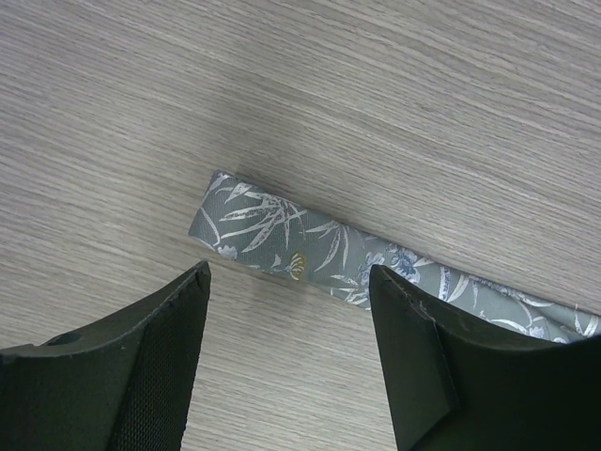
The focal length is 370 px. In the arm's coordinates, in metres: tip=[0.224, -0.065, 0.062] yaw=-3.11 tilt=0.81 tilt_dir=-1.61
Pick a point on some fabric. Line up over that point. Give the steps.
Fabric: pixel (255, 227)
Where the gripper would land: (290, 264)
Offset right in the picture ~ -0.015 m
Offset up in the picture ~ 0.016 m
Picture right, in the arm's axes = (cos(yaw), sin(yaw)) = (cos(-3.11), sin(-3.11)) = (-1.000, -0.032)
Picture up, in the arm's axes = (-sin(yaw), cos(yaw)) = (0.032, -1.000)
Move = offset right * picture right + offset up * picture up = -0.015 * (-1.000, -0.032) + 0.016 * (0.032, -1.000) = (0.016, -0.016) m
New position = tip + move = (0.224, -0.065) + (0.016, -0.016) = (0.240, -0.081) m
Length of the move = sqrt(0.016**2 + (-0.016)**2) = 0.023 m
Lined up already (within 0.02 m)? 0.023 >= 0.02, so no
